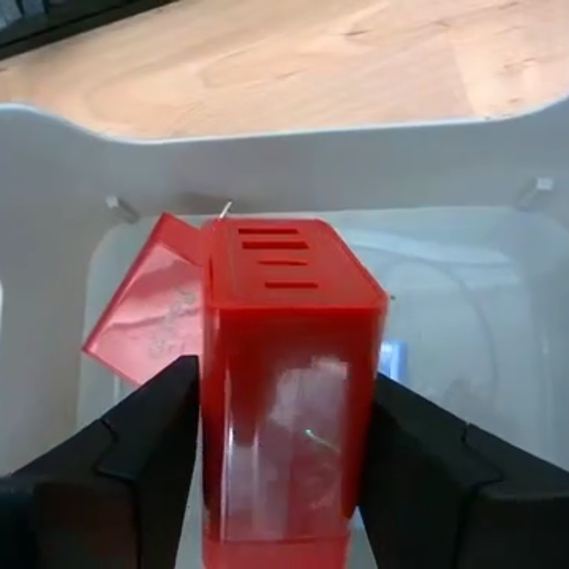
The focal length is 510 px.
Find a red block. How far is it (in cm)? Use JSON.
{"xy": [293, 294], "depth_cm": 7.6}
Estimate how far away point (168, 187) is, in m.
0.181
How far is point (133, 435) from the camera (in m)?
0.069
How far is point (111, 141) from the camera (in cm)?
15.3
